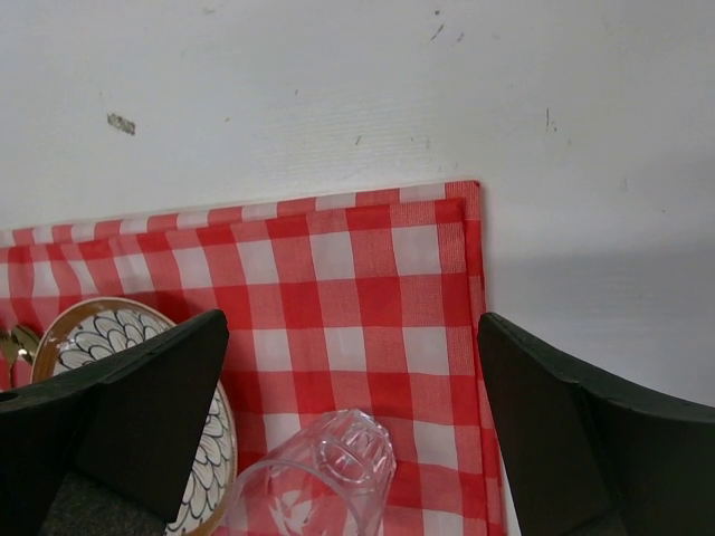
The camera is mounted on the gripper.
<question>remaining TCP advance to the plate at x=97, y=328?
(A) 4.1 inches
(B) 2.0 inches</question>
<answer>(A) 4.1 inches</answer>
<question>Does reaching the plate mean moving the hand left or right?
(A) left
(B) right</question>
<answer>(A) left</answer>
